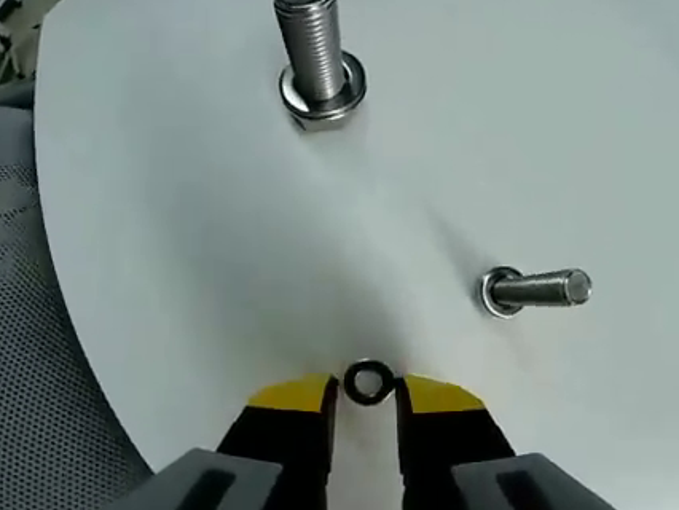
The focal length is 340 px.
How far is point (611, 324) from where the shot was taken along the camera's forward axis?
118 mm

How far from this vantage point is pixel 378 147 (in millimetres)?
137

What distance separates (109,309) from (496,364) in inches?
7.07

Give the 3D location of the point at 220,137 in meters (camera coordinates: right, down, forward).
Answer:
(-0.056, -0.054, 0.144)

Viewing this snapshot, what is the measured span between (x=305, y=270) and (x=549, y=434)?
13.3 centimetres

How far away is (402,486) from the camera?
11.9 cm

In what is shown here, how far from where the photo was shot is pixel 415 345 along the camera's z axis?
12.6cm

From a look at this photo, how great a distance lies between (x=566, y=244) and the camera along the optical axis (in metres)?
0.125

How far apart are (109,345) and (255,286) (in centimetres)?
8.9

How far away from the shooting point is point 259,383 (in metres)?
0.129

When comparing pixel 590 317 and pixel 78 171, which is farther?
pixel 78 171

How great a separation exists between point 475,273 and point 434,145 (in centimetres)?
5.7

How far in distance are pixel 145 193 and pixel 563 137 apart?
0.207 metres

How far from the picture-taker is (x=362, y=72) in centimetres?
12.6

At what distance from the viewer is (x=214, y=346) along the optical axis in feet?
0.434

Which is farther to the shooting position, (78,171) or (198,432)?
(78,171)

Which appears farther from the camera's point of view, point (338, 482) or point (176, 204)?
point (176, 204)

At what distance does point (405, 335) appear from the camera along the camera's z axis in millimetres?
127

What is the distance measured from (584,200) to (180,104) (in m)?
0.207

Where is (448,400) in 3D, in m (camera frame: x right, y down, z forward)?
(0.031, 0.043, 0.088)

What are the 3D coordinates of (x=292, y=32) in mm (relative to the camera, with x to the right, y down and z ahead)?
(-16, -69, 88)
